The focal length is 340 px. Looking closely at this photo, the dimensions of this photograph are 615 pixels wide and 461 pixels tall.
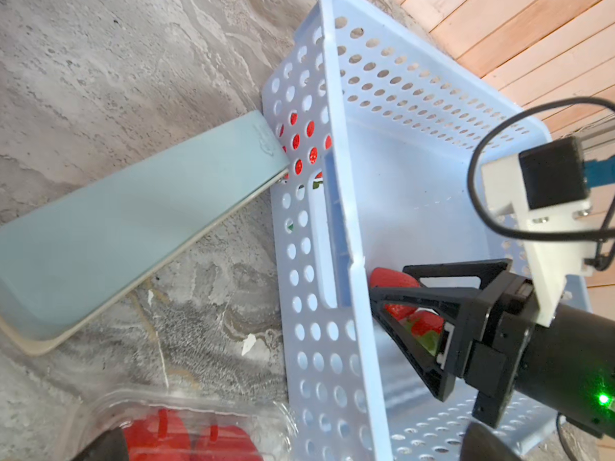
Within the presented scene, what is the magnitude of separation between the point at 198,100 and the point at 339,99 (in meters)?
0.096

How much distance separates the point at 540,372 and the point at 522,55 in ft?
1.663

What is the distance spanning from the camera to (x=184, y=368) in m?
0.172

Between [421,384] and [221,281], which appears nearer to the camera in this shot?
[221,281]

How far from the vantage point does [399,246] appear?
0.308 meters

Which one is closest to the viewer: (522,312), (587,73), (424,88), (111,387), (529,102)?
(111,387)

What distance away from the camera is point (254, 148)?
169 mm

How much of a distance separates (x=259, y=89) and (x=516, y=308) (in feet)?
0.681

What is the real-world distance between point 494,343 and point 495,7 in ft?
1.481

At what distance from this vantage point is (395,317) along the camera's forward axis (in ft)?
0.752

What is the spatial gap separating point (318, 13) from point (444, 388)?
0.642ft

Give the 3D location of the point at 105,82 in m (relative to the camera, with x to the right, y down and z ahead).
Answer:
(-0.107, -0.073, 0.180)

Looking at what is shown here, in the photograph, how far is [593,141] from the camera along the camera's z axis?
67.6 cm

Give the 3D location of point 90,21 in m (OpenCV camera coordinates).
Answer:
(-0.116, -0.104, 0.182)

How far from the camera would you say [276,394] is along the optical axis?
0.662ft

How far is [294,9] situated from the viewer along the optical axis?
0.954 feet

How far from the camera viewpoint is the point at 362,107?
283 mm

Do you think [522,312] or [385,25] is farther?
[385,25]

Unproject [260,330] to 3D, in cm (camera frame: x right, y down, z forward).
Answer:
(-2.9, 5.7, 20.5)

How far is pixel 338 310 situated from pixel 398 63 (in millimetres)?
167

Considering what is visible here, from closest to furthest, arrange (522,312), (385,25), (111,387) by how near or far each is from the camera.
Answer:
(111,387)
(522,312)
(385,25)

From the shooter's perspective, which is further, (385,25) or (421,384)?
(421,384)

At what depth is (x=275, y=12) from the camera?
0.275 meters
